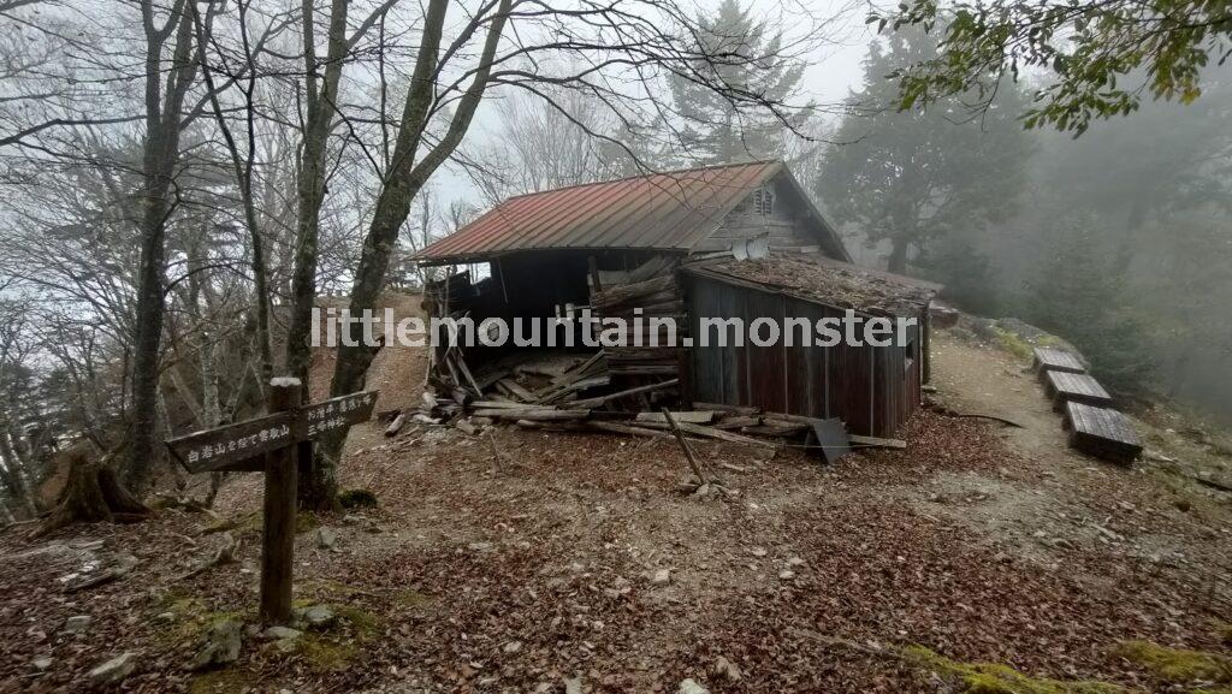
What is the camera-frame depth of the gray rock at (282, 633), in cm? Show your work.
Opposite edges: (263, 633), (302, 633)
Real size parallel to the image plane: about 24.1 cm
Size in pixels = 302 - 263 = 39 px
Focal length: about 540 px
Depth = focal length * real size / size in pixels = 540 * 24.1 / 39 = 333.7 cm
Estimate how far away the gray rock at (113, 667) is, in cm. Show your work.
Opposite edges: (89, 680), (138, 654)
Real size parallel to the image plane: about 29.8 cm
Size in pixels = sqrt((138 - 89)^2 + (680 - 654)^2) = 55 px
Depth = focal length * real size / size in pixels = 540 * 29.8 / 55 = 292.6 cm
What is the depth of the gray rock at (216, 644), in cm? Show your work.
Opposite edges: (233, 616), (201, 671)
Real size parallel to the image plane: about 36.2 cm
Size in pixels = sqrt((233 - 201)^2 + (671 - 616)^2) = 64 px
Depth = focal length * real size / size in pixels = 540 * 36.2 / 64 = 305.4 cm
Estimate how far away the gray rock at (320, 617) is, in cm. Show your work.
Opposite edges: (299, 619), (337, 613)
Real size parallel to the image plane: about 25.1 cm
Size in pixels = sqrt((337 - 299)^2 + (619 - 613)^2) = 38 px
Depth = focal length * real size / size in pixels = 540 * 25.1 / 38 = 356.7 cm
